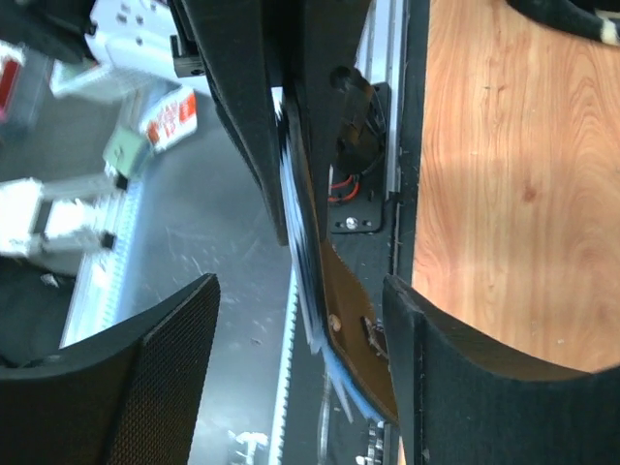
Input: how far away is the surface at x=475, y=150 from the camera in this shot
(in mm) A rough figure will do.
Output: about 453 millimetres
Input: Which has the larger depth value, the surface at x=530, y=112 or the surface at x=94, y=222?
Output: the surface at x=94, y=222
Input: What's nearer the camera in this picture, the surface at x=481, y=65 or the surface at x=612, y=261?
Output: the surface at x=612, y=261
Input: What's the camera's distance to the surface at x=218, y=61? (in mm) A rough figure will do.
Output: about 129 millimetres
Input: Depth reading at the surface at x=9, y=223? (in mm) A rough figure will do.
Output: about 831 millimetres
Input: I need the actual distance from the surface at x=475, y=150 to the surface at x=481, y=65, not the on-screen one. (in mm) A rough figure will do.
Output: about 109 millimetres
